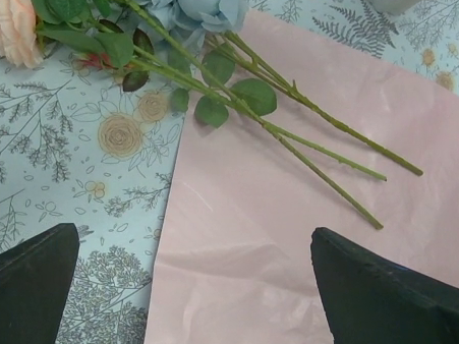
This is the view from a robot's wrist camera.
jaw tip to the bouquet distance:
25.1 cm.
